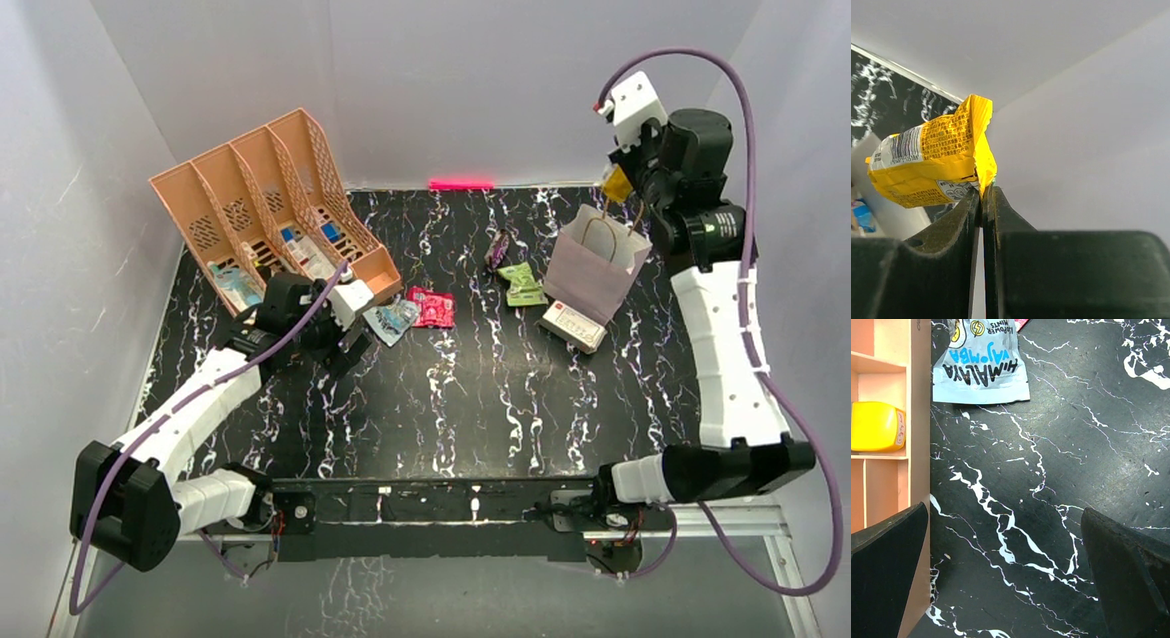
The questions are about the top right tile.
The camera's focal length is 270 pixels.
The distance from the camera to the blue packet at (863,214) is 39.6 centimetres.
The surface at (936,209) appears at a camera distance of 57.1 centimetres.
As for the yellow snack packet at (932,162) and the surface at (1082,302), the farther away is the yellow snack packet at (932,162).
